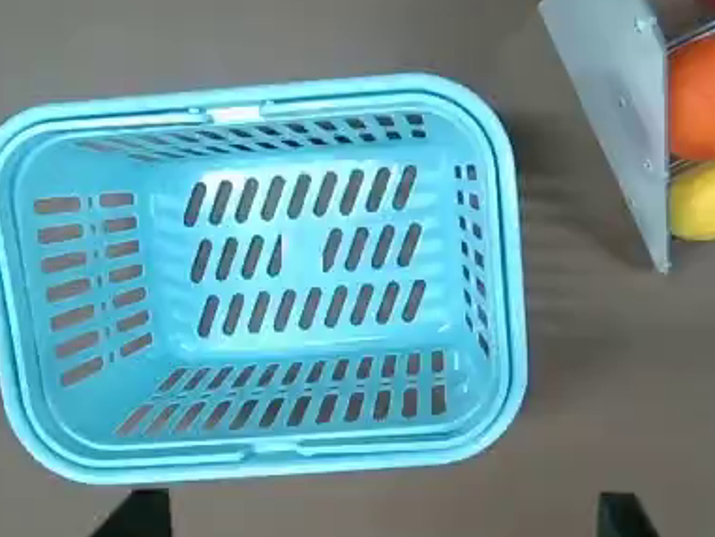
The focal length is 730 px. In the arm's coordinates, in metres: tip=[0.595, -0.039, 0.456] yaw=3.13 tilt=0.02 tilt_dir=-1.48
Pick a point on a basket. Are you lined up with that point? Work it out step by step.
Basket: pixel (244, 455)
Where the gripper would land: (427, 270)
Gap right in the image ≈ -0.111 m
Gap up in the image ≈ -0.096 m
Image right, in the arm's axes = (cos(yaw), sin(yaw)) = (cos(3.13), sin(3.13)) = (-1.000, 0.012)
Image up, in the arm's axes = (-sin(yaw), cos(yaw)) = (-0.012, -1.000)
Move = gap right × image right + gap up × image up = -0.111 × (-1.000, 0.012) + (-0.096) × (-0.012, -1.000) = (0.112, 0.095) m
New position = tip + move = (0.595, -0.039) + (0.112, 0.095) = (0.707, 0.056) m
Length of the move = √(0.112² + 0.095²) = 0.147 m
Lined up (within 0.02 m)? 0.147 ≥ 0.02, so no
